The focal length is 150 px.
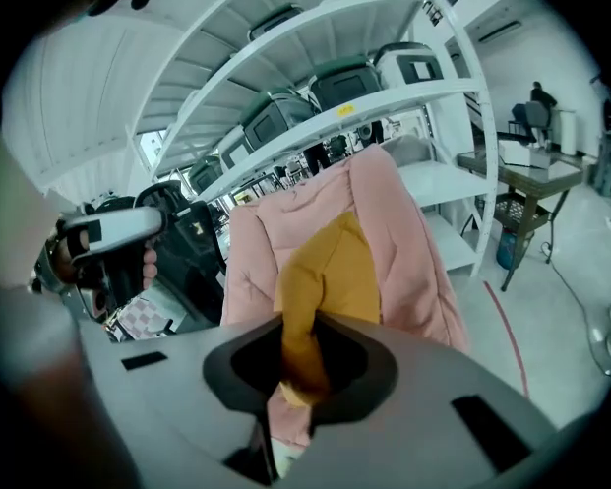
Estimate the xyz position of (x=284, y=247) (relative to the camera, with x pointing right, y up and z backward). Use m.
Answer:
(-0.079, -0.011, -0.564)

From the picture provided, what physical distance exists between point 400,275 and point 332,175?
0.362 m

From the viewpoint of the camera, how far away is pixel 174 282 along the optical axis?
50.6 cm

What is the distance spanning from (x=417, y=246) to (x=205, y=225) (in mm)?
918

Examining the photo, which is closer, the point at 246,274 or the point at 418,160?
the point at 246,274

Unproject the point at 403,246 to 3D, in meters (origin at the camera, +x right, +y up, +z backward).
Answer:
(0.227, -0.006, -0.305)

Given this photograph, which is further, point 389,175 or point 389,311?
point 389,175

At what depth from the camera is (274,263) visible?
22.50 inches

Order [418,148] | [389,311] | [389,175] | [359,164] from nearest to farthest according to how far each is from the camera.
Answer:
[389,311] → [389,175] → [359,164] → [418,148]

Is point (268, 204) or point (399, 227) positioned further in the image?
point (268, 204)

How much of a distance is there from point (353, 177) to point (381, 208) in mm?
141

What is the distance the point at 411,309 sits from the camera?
0.241 meters

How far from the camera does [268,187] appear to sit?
4425mm

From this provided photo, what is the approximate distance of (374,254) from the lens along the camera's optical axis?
40.0cm

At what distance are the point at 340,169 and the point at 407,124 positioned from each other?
134.30 inches

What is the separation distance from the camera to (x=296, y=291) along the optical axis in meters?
0.104

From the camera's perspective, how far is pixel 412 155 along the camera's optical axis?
834 millimetres

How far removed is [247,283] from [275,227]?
0.228m

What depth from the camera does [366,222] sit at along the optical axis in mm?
417

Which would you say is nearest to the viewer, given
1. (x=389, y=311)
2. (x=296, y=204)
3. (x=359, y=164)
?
(x=389, y=311)

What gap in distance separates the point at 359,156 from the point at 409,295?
1.369ft

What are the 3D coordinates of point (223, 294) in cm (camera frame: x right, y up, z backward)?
(-43.1, -26.7, -71.0)

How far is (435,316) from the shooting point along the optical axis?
202mm
